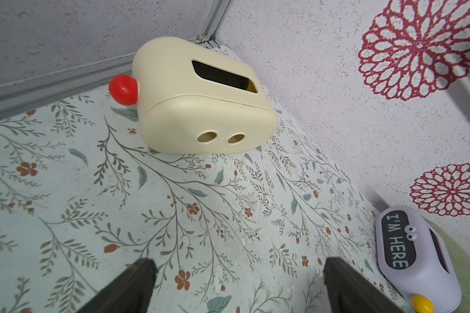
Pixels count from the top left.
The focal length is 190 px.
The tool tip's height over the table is 141 millimeters.
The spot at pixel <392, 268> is 30 millimeters above the table.
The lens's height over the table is 230 millimeters.
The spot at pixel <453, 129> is 229 millimeters above the table.
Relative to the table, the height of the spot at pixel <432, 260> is 96 millimeters.
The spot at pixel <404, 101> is 195 millimeters above the table.
